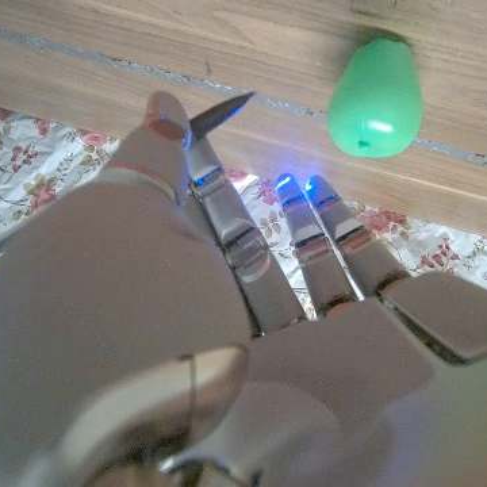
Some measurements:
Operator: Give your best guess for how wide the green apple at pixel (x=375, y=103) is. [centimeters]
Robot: 6.2 cm
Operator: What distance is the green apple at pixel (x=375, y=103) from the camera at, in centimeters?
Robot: 20.5 cm
